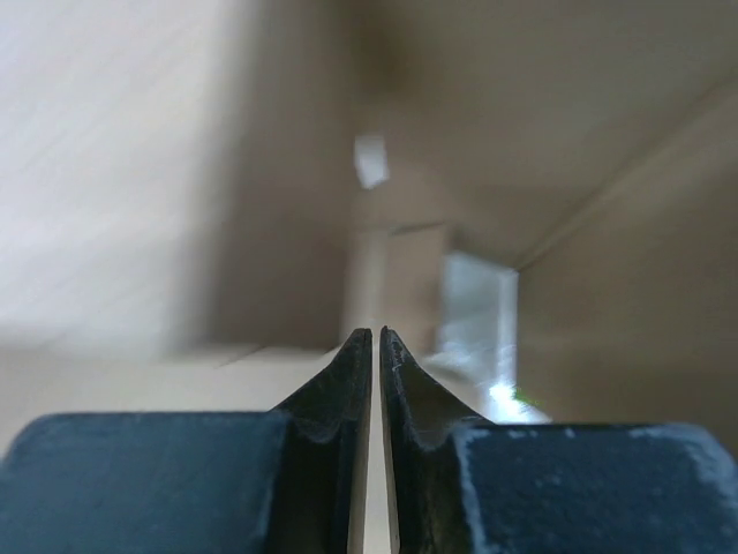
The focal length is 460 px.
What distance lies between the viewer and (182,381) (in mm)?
236

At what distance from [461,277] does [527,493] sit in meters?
0.20

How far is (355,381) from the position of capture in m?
0.10

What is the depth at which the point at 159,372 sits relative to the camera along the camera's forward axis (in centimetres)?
23.7

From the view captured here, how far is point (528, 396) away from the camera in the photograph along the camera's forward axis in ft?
0.67

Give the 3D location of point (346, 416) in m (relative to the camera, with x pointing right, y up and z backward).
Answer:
(-0.006, -0.023, -0.079)

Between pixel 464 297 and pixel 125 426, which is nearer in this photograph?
pixel 125 426

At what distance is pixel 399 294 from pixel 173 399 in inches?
5.21

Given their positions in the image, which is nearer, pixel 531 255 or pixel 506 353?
pixel 531 255

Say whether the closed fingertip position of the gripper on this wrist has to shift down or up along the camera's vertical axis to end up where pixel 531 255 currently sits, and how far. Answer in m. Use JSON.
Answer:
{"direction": "up", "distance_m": 0.030}

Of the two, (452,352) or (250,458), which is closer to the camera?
(250,458)

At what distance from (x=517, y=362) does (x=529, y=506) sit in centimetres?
19.9

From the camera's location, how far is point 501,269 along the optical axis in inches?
8.70

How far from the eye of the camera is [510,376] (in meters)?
0.22

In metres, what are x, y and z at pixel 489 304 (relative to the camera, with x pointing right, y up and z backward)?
(0.054, -0.010, -0.222)

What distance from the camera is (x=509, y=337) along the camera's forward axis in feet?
0.73

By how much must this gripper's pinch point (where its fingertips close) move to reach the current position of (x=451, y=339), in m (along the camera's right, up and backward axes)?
(0.037, -0.010, -0.075)

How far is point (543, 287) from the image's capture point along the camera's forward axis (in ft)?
0.60

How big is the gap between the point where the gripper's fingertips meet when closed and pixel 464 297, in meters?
0.09

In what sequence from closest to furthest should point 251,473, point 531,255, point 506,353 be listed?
point 251,473, point 531,255, point 506,353

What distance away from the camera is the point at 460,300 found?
0.22 m

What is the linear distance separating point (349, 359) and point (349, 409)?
0.102 feet

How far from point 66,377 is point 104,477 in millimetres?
262

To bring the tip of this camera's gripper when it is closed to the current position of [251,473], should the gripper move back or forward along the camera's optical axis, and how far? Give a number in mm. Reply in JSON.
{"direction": "back", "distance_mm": 118}

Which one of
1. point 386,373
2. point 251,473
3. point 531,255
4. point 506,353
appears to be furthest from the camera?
point 506,353

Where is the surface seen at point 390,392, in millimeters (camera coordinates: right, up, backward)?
(2, -22, -94)

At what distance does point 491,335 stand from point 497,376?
2.1cm
